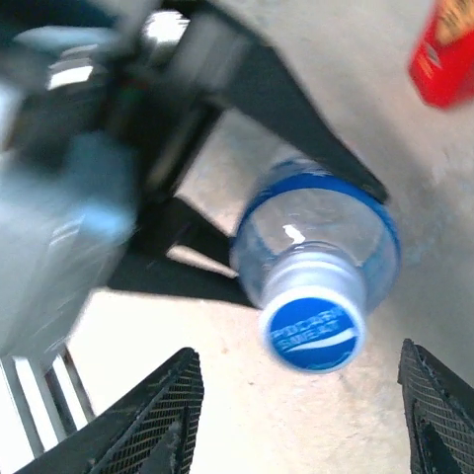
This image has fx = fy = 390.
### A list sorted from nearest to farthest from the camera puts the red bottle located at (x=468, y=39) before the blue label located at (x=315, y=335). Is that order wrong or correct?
wrong

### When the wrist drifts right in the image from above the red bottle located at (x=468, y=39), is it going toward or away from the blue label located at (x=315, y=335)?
away from

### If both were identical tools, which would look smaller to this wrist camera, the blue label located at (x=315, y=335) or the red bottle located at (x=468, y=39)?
the red bottle

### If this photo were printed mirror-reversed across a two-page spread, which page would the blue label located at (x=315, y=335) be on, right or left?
left

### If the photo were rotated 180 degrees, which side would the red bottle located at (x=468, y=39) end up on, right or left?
left

